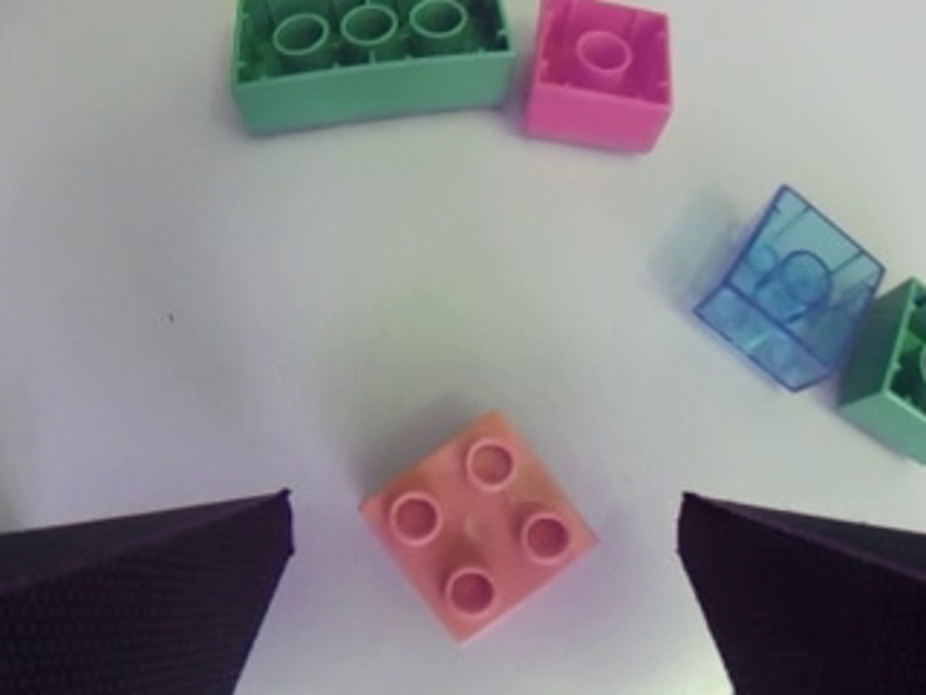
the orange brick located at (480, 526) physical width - 3.0 centimetres.
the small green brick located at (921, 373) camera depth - 12.4 centimetres.
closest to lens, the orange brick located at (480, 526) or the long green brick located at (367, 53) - The orange brick.
